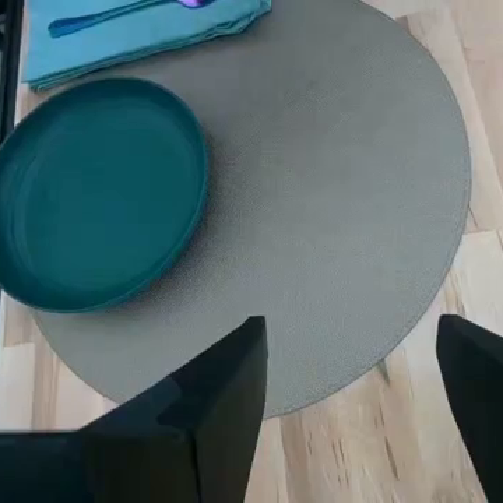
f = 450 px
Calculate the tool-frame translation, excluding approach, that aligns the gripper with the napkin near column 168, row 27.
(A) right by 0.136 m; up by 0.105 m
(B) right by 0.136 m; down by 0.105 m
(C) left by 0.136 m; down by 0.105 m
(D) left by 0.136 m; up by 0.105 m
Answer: D
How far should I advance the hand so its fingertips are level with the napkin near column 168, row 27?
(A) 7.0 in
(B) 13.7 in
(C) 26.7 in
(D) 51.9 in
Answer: B
